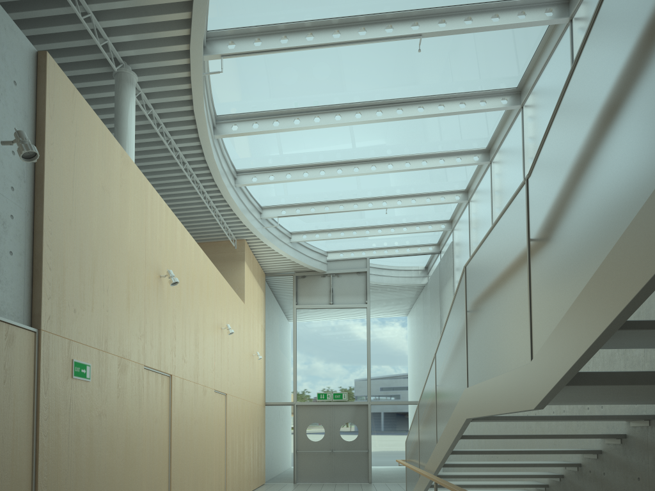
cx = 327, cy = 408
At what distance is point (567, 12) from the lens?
20.0 feet

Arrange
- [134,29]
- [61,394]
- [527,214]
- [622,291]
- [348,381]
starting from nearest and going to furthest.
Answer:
[622,291] < [527,214] < [61,394] < [134,29] < [348,381]

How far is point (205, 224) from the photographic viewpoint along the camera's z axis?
35.2ft

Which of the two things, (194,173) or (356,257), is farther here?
(356,257)

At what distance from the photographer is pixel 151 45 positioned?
18.5 feet

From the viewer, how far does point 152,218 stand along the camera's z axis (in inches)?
242

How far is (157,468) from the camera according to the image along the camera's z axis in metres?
6.32

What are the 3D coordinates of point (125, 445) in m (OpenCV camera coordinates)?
(-1.99, 0.37, 5.35)

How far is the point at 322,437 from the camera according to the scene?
14.5 m

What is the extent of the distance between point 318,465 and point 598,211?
12.7 metres

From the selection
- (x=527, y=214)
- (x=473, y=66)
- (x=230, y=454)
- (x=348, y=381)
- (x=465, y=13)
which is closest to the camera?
(x=527, y=214)

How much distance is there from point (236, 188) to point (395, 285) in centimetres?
604

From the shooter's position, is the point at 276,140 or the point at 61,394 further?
the point at 276,140

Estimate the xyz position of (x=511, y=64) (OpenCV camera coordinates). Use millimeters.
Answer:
(2433, -4542, 7188)

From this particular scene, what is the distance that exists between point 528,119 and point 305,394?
8597 millimetres

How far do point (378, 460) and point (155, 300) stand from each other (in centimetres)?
921

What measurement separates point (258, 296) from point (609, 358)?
975 centimetres

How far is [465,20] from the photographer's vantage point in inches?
247

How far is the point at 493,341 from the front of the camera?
11.8ft

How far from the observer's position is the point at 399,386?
1449cm

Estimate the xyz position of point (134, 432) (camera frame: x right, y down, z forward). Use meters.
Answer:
(-1.98, 0.25, 5.58)

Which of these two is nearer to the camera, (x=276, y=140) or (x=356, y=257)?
(x=276, y=140)

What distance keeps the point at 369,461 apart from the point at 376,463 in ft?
0.64
